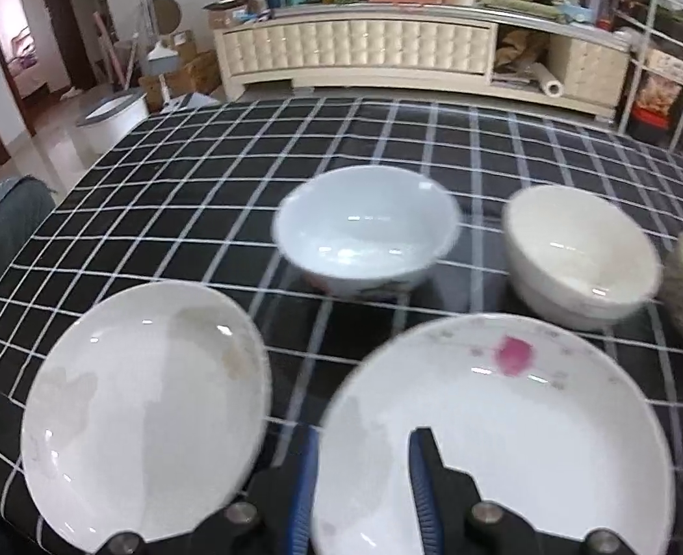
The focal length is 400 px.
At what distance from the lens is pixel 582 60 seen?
4.090ft

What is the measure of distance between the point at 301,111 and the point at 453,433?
44.9 centimetres

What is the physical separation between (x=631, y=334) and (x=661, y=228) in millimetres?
170

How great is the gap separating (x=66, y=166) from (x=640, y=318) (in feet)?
7.254

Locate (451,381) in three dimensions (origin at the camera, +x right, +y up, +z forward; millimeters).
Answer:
(62, -57, 213)

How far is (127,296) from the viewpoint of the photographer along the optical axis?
25.6 cm

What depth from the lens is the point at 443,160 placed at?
394mm

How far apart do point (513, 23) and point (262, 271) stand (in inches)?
60.21

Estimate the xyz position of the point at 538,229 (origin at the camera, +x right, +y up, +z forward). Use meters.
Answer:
(0.141, 0.038, 0.263)

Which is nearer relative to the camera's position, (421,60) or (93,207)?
(93,207)

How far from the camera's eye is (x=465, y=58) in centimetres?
139.0

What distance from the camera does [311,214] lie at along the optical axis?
278 millimetres

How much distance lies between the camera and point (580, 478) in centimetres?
16.9

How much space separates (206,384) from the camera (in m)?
0.228

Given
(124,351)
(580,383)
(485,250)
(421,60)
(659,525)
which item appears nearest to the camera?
(659,525)

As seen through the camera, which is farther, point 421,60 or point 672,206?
point 421,60

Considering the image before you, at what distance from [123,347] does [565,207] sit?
33.4 cm

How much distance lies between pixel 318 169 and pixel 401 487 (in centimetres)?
30.9

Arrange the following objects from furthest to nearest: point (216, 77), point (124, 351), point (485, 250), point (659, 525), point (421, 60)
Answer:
point (216, 77), point (421, 60), point (485, 250), point (124, 351), point (659, 525)

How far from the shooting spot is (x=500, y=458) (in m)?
0.186

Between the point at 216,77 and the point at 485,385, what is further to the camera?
the point at 216,77

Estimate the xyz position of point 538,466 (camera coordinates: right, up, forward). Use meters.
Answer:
(0.108, -0.100, 0.180)

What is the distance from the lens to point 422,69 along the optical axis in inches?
57.83
